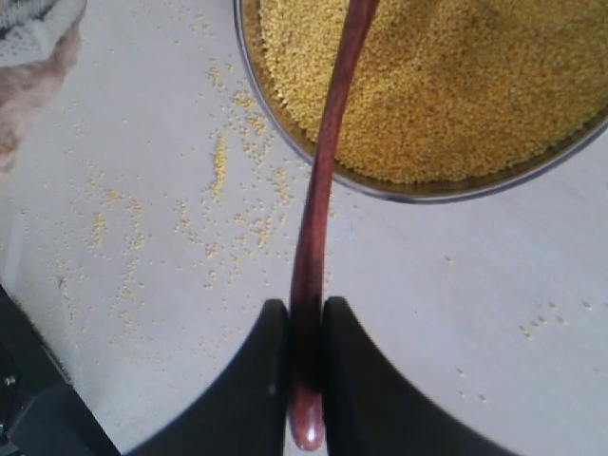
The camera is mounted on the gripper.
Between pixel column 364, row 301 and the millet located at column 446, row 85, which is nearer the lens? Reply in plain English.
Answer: Measured from the camera, the closer of the millet located at column 446, row 85 and pixel column 364, row 301 is the millet located at column 446, row 85.
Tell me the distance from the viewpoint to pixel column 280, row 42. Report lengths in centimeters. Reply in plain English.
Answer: The estimated depth of pixel column 280, row 42 from the camera is 18.0 cm.
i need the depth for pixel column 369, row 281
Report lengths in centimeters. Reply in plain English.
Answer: From where the picture was taken, pixel column 369, row 281 is about 23.5 cm away.
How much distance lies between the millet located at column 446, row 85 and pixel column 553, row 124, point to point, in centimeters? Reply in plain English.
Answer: From the millet located at column 446, row 85 to pixel column 553, row 124 it is 3.6 cm.
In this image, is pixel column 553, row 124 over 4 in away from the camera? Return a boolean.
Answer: True
